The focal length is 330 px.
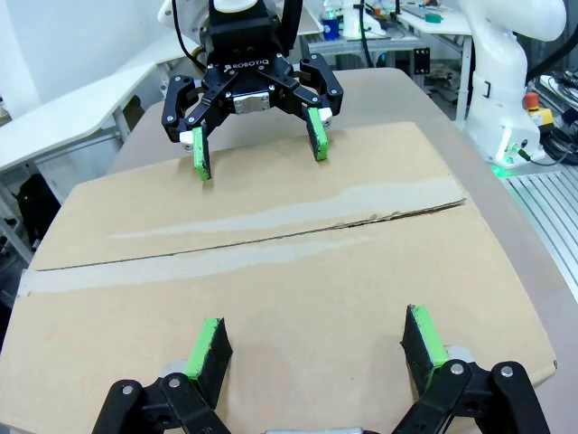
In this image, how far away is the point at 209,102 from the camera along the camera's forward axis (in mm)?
253

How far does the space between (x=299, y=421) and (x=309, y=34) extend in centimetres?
170.7

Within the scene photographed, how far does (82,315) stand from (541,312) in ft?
1.21

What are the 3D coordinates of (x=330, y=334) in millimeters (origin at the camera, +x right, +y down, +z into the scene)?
(19, 52, 145)

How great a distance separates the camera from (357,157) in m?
0.25

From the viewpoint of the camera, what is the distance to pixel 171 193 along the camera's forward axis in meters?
0.25

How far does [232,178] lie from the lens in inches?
9.92

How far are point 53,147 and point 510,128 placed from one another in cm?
106.9

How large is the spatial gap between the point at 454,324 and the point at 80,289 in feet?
0.73

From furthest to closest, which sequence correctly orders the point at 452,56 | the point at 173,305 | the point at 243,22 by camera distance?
the point at 452,56 > the point at 243,22 > the point at 173,305

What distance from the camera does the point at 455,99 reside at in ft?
7.29

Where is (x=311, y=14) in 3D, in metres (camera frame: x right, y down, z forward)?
(0.129, -1.233, 1.684)

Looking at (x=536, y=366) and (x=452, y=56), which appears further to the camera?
(x=452, y=56)

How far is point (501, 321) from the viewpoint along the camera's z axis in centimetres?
13.5

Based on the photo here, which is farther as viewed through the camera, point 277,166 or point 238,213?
point 277,166

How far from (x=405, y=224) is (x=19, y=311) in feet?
0.89

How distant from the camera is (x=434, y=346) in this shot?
0.10 metres

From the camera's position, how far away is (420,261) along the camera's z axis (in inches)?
6.77

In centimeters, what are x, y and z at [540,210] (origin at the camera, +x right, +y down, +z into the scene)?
(47.3, -2.2, 48.9)

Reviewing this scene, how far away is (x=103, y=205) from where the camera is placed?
0.25m

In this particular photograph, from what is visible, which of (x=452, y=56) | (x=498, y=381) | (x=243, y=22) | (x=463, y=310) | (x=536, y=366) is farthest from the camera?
(x=452, y=56)

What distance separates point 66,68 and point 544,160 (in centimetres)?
206.6

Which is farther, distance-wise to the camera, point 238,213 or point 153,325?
point 238,213
